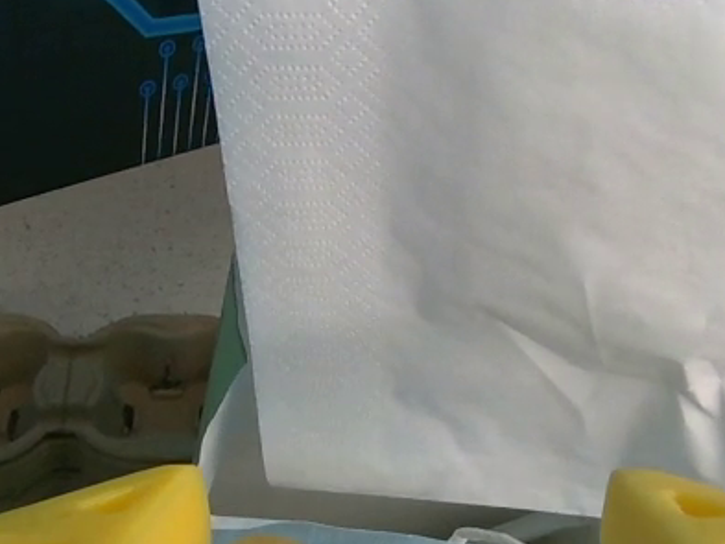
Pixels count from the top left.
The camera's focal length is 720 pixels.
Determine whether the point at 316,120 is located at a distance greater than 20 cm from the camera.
no
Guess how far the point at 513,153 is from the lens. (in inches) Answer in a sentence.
The z-distance from the camera to the point at 513,153 is 5.8 in.
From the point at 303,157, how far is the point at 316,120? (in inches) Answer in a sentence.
In the real scene, the point at 303,157 and the point at 316,120 are separated by 0.4 in, point to point.
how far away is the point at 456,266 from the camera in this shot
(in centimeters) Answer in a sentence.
Along the camera's viewing axis, the point at 456,266 is 16.7 cm out.
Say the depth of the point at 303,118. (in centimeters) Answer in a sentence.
In camera coordinates, the point at 303,118 has a depth of 15.0 cm.
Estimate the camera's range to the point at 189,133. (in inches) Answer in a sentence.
In this image, the depth of the point at 189,133 is roughly 29.7 in.
